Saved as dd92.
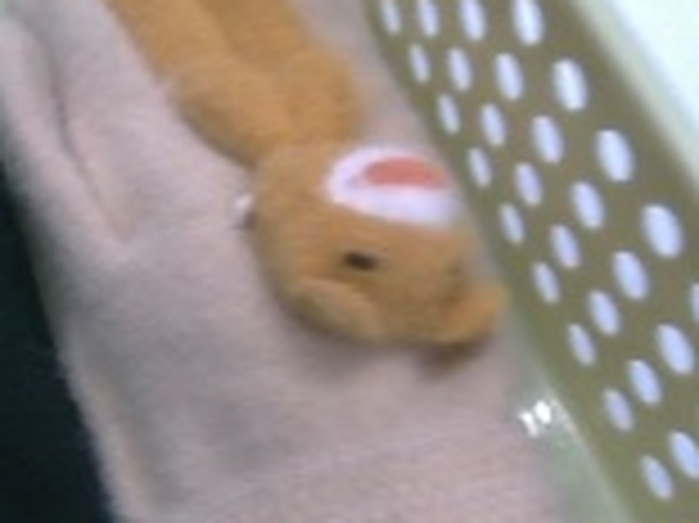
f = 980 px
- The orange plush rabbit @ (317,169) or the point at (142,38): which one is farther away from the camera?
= point at (142,38)
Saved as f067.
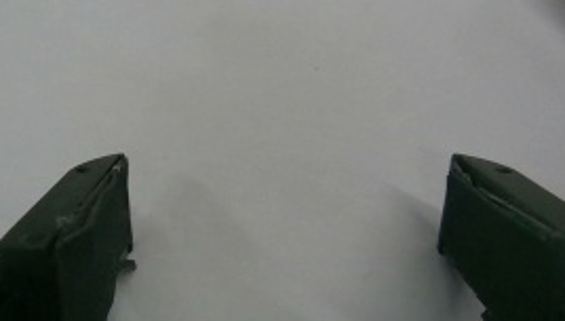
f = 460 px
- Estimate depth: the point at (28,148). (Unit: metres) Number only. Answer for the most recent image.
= 0.114
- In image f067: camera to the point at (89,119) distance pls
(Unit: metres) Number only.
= 0.120
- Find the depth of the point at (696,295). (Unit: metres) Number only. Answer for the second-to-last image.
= 0.158
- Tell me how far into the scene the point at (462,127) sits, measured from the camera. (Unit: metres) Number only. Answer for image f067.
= 0.127
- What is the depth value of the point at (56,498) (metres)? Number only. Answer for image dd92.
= 0.175
